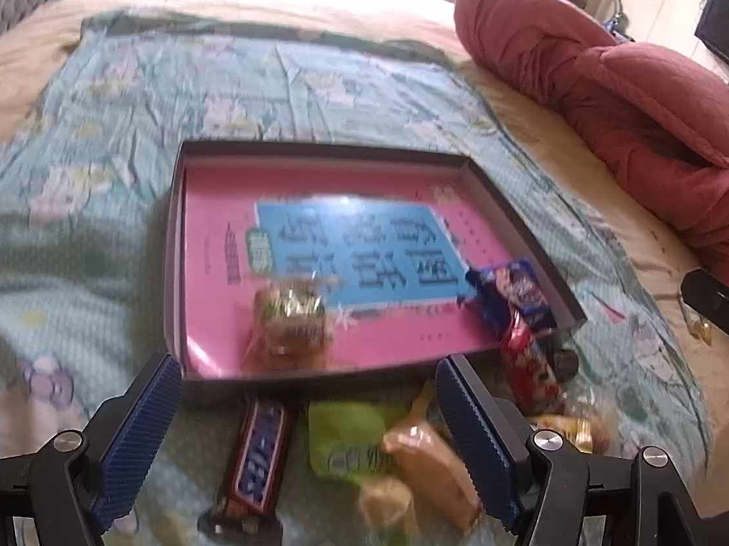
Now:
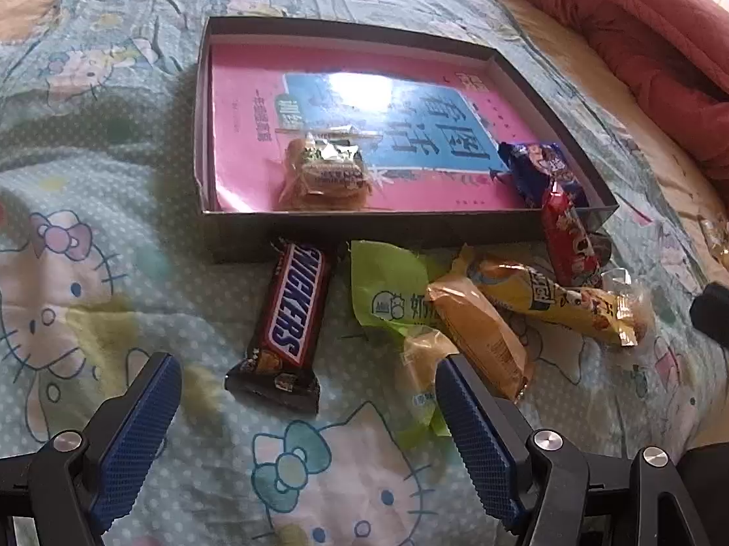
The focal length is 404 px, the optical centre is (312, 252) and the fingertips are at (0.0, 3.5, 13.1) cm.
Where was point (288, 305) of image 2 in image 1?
[252, 461]
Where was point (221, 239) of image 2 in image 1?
[192, 392]
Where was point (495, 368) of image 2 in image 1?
[448, 504]
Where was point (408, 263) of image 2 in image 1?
[364, 418]
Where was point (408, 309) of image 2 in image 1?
[364, 460]
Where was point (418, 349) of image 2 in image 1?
[372, 497]
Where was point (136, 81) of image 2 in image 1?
[111, 211]
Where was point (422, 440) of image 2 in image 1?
out of view
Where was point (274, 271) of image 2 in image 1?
[240, 427]
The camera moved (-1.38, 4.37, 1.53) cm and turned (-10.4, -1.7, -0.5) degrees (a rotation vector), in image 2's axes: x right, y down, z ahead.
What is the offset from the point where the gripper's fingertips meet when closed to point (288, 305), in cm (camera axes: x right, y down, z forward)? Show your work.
Same point in image 1: (252, 461)
Lens distortion: too large to triangulate
Depth ≈ 17.6 cm
Right of the camera = (x - centre x) × depth / focal length = (288 - 312) × 17.6 / 404 = -1.0 cm
Down from the camera = (y - centre y) × depth / focal length = (305 - 252) × 17.6 / 404 = 2.3 cm
From the fingertips = (right, down, depth) - fingertips = (-1.0, 2.3, 17.6) - (0.0, 3.5, 13.1) = (-1.0, -1.2, 4.5) cm
Is that point where the fingertips would close? no
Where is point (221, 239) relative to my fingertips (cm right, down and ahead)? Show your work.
Same point in image 1: (192, 392)
Lens distortion: too large to triangulate
Depth ≈ 19.1 cm
Right of the camera = (x - centre x) × depth / focal length = (221 - 312) × 19.1 / 404 = -4.3 cm
Down from the camera = (y - centre y) × depth / focal length = (239 - 252) × 19.1 / 404 = -0.6 cm
From the fingertips = (right, down, depth) - fingertips = (-4.3, -0.6, 19.1) - (0.0, 3.5, 13.1) = (-4.3, -4.1, 6.0) cm
Is that point where the fingertips would close? no
